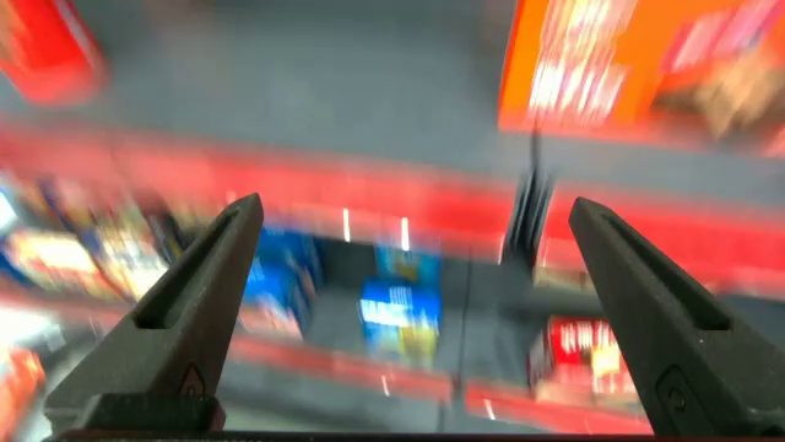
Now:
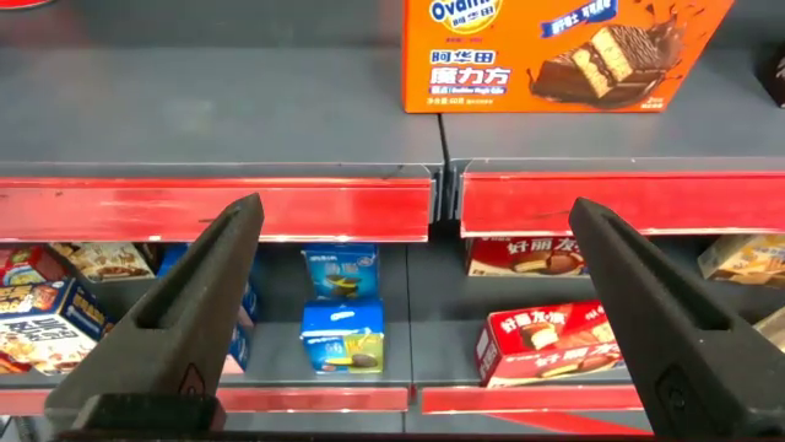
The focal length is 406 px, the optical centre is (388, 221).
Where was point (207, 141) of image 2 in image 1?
[303, 128]
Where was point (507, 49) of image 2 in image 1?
[622, 67]
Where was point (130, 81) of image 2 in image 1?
[240, 60]
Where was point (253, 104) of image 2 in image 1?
[348, 95]
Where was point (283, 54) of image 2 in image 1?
[383, 44]
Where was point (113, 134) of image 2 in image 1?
[221, 111]
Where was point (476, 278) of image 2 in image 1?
[541, 288]
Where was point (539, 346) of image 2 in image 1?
[597, 372]
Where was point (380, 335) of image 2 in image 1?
[434, 324]
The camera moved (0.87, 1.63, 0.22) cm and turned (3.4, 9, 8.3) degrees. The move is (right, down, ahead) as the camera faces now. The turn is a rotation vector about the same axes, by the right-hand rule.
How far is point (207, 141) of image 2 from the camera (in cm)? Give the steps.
In image 1: (303, 128)
Lens distortion: small
Corrected for the turn = (303, 128) rotated by (-3.4, -9, -8.3) degrees = (224, 167)
Shift in y = 167 - 141 = 26 px
Pixels from centre = 167 - 221 = -54 px
Depth = (focal length * move down - pixels from centre * move ahead) / shift = (406 * 1.63 - (-54) * 0.22) / 26 = (661.78 - (-11.88)) / 26 = 673.66 / 26 = 25.9 cm
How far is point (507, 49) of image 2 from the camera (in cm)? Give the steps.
In image 1: (622, 67)
Lens distortion: small
Corrected for the turn = (622, 67) rotated by (-3.4, -9, -8.3) degrees = (520, 79)
Shift in y = 79 - 49 = 30 px
Pixels from centre = 79 - 221 = -142 px
Depth = (focal length * move down - pixels from centre * move ahead) / shift = (406 * 1.63 - (-142) * 0.22) / 30 = (661.78 - (-31.24)) / 30 = 693.02 / 30 = 23.1 cm
